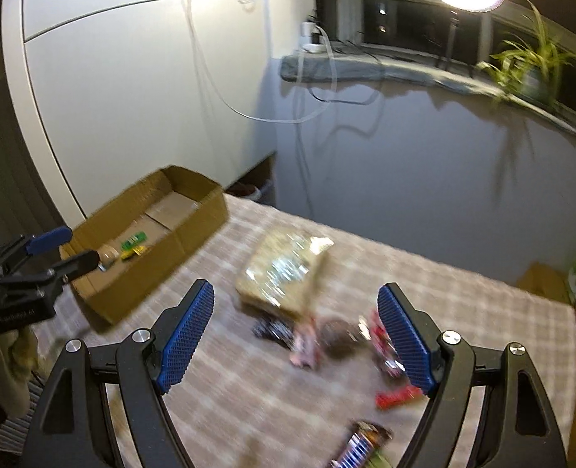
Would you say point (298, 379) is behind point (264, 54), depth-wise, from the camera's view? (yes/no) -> no
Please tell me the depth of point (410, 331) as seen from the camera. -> It's about 7.9cm away.
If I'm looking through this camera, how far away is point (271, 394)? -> I'd estimate 21.6cm.
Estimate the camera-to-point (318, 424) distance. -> Roughly 19.2cm.
